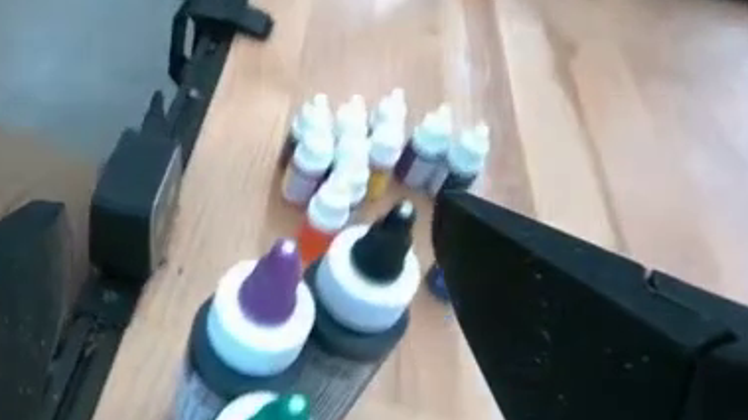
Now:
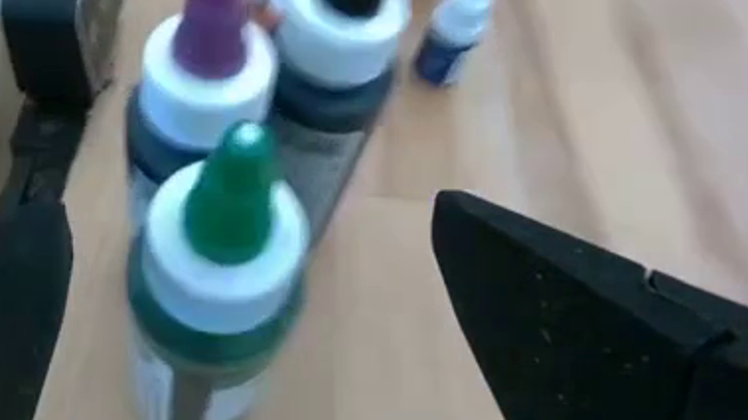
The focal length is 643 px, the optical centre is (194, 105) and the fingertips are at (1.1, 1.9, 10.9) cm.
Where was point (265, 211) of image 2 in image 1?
out of view
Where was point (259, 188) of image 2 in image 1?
out of view
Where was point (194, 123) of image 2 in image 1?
[248, 355]
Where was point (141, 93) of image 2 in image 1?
[207, 321]
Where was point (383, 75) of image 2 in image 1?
[400, 319]
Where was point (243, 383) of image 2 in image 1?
out of view
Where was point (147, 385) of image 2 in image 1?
out of view
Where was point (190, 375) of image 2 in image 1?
out of view
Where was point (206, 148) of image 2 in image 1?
[253, 375]
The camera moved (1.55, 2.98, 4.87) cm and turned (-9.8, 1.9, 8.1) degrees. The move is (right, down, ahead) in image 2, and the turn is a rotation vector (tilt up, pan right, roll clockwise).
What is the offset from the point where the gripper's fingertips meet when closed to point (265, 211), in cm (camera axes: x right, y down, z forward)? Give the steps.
Match in image 1: out of view, so can't triangulate
Depth by eye: about 9.8 cm
Right of the camera = (x - centre x) * depth / focal length = (265 - 194) * 9.8 / 643 = 1.1 cm
Down from the camera = (y - centre y) * depth / focal length = (211 - 105) * 9.8 / 643 = 1.6 cm
Offset = (right, down, depth) - fingertips = (1.1, 1.6, 9.8) - (1.1, 1.9, 10.9) = (0.0, -0.3, -1.1) cm
Between the fingers? yes
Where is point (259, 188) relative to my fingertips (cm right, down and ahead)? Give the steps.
Match in image 1: out of view, so can't triangulate
Depth by eye: about 9.3 cm
Right of the camera = (x - centre x) * depth / focal length = (259 - 194) * 9.3 / 643 = 0.9 cm
Down from the camera = (y - centre y) * depth / focal length = (188 - 105) * 9.3 / 643 = 1.2 cm
Offset = (right, down, depth) - fingertips = (0.9, 1.2, 9.3) - (1.1, 1.9, 10.9) = (-0.2, -0.7, -1.6) cm
Between the fingers? maybe
